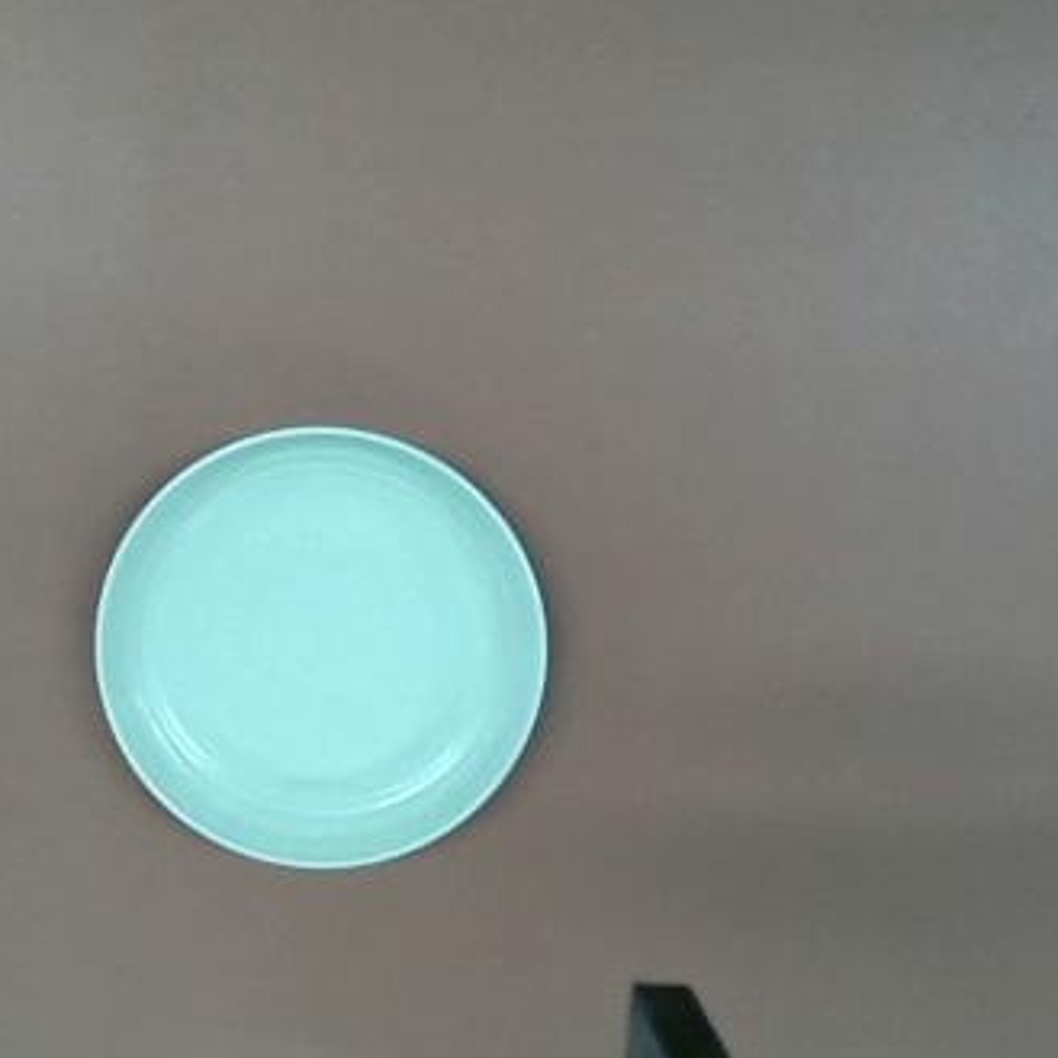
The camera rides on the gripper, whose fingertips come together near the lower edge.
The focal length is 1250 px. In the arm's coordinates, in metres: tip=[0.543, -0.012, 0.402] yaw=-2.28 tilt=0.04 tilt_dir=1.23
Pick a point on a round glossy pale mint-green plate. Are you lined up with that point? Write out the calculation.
Round glossy pale mint-green plate: pixel (323, 625)
Going straight down, the gripper lands at: (355, 575)
Error right in the picture ≈ -0.015 m
Error up in the picture ≈ -0.023 m
Picture right, in the arm's axes = (cos(yaw), sin(yaw)) = (cos(-2.28), sin(-2.28)) = (-0.651, -0.759)
Picture up, in the arm's axes = (-sin(yaw), cos(yaw)) = (0.759, -0.651)
Move = error right × picture right + error up × picture up = -0.015 × (-0.651, -0.759) + (-0.023) × (0.759, -0.651) = (-0.008, 0.026) m
New position = tip + move = (0.543, -0.012) + (-0.008, 0.026) = (0.535, 0.014) m
Distance to move = √((-0.008)² + 0.026²) = 0.027 m
Lined up (within 0.02 m)? 0.027 ≥ 0.02, so no
